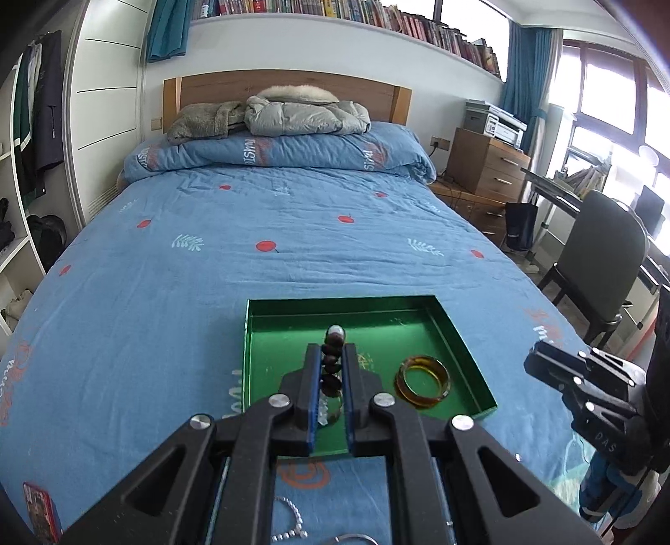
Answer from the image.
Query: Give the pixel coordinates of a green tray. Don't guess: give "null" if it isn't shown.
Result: (451, 343)
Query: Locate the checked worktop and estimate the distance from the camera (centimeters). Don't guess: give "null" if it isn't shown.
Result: null
